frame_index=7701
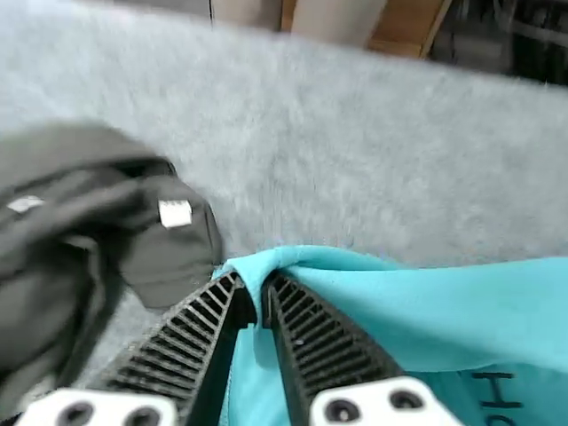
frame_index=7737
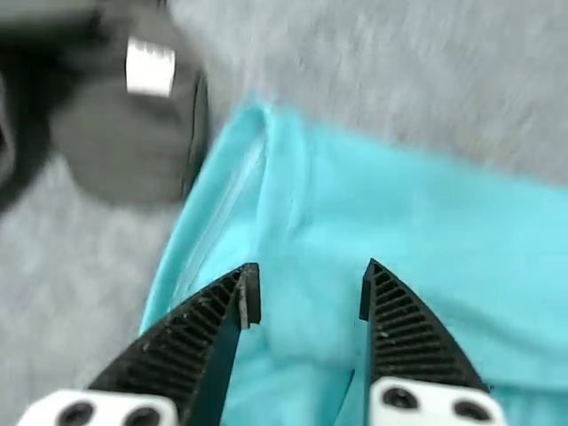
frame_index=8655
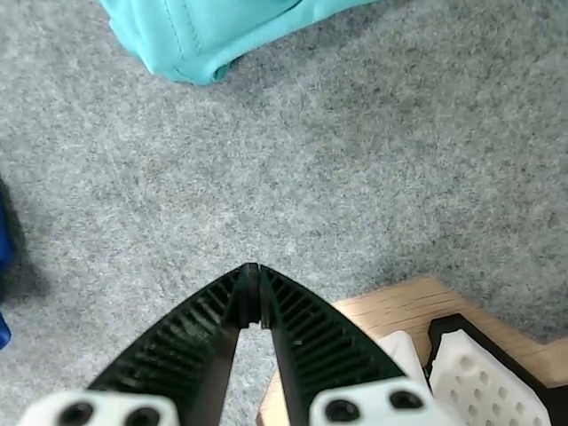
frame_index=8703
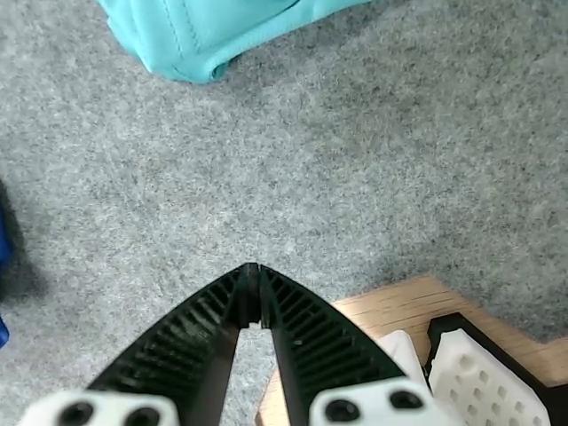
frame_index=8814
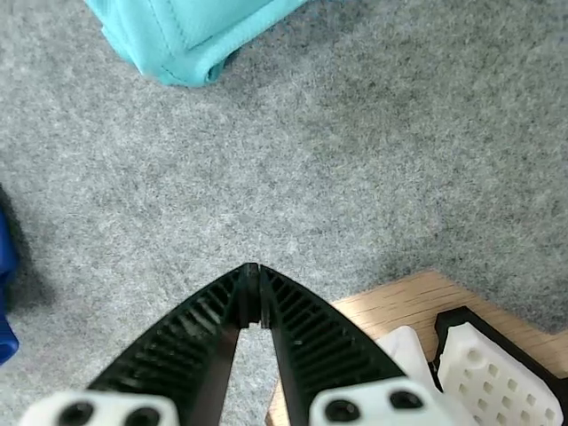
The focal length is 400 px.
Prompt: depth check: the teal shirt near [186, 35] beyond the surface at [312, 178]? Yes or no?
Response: No.

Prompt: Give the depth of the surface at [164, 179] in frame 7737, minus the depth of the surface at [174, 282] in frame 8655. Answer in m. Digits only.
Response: -0.042

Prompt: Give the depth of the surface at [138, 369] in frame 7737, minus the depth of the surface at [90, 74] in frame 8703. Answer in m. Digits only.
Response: -0.098

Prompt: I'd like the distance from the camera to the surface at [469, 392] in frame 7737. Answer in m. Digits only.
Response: 0.074

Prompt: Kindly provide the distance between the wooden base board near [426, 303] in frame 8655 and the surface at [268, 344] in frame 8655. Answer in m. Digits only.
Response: 0.077

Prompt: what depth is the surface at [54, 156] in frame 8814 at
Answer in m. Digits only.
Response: 0.198

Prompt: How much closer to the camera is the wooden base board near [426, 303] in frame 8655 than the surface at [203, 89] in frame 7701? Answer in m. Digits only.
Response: 0.094

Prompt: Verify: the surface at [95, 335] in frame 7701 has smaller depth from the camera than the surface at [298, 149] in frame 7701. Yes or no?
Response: Yes.

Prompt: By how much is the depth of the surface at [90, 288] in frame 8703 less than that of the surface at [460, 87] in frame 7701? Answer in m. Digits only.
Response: 0.056

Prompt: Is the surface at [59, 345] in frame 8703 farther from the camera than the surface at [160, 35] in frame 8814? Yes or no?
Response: Yes.

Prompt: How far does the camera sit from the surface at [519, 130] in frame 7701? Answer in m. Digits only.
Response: 0.251

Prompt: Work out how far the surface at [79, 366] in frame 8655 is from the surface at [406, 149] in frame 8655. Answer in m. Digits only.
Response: 0.208

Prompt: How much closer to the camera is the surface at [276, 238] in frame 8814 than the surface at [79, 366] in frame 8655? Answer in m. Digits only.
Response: 0.041

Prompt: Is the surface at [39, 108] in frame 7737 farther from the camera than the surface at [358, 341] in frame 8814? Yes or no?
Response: Yes.

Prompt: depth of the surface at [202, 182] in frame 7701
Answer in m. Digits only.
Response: 0.251

